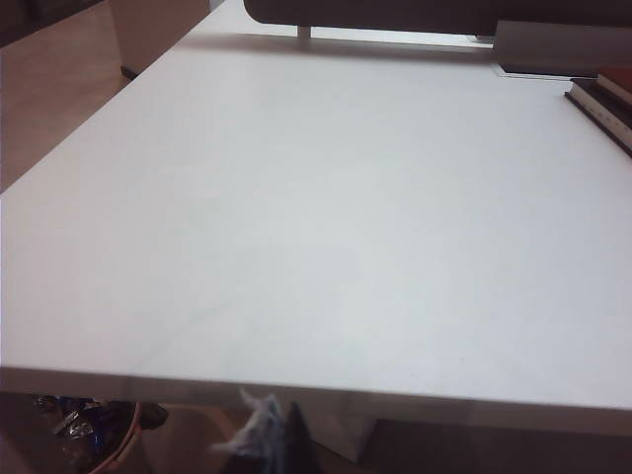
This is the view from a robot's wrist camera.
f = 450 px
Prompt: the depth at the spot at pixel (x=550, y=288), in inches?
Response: 11.9

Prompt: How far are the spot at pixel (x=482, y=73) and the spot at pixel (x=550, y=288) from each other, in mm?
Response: 464

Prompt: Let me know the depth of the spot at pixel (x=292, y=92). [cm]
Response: 57.5

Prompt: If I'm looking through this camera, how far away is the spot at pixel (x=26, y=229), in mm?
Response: 331

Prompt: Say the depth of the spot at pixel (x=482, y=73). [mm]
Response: 665

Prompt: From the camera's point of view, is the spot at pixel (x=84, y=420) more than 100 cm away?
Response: no

